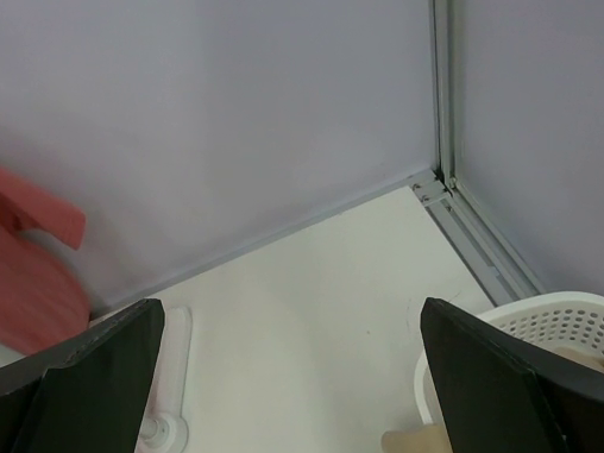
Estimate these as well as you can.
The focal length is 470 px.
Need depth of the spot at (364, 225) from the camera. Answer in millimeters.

724

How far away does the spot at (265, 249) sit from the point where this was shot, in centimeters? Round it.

75

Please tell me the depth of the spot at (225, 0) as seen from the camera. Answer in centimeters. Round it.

50

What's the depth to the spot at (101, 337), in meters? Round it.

0.11

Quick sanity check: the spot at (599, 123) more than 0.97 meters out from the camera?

No

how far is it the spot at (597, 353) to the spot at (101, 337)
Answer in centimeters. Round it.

56

